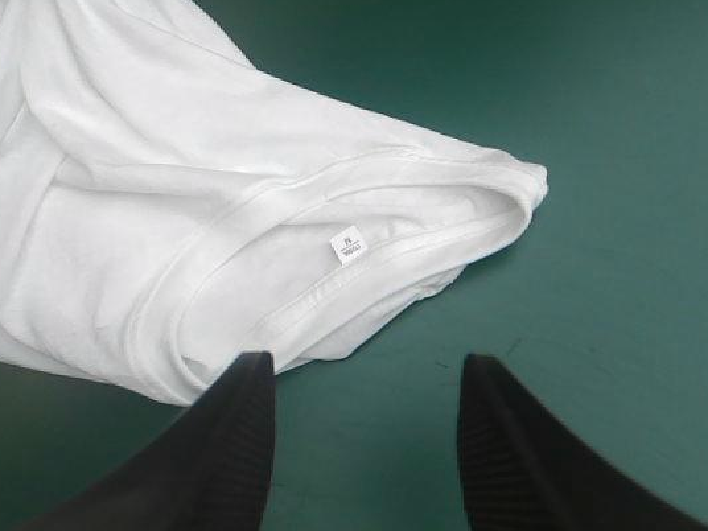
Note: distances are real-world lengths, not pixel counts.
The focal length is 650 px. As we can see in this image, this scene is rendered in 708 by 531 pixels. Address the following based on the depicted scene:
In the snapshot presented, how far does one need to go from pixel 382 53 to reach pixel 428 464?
22.7 centimetres

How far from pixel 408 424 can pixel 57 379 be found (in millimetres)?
182

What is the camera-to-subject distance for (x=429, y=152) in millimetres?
355

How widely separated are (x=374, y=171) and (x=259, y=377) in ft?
0.830

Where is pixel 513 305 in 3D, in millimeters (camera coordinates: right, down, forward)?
(81, 20, 335)

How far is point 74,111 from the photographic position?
1.212ft

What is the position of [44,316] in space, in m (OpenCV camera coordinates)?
(-0.158, 0.026, 0.339)

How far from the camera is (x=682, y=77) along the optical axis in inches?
14.03

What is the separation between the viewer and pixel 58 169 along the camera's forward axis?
1.208 feet

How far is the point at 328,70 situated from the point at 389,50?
1.48 inches

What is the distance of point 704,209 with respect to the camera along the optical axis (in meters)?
0.337

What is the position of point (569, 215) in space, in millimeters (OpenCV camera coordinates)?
(114, -26, 343)

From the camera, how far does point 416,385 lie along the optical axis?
330 mm

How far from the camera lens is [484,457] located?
10.3 centimetres

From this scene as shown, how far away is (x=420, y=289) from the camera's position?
0.327 metres

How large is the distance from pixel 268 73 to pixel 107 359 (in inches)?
7.22

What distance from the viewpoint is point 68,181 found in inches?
14.43

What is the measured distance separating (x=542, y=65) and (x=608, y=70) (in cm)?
3.6
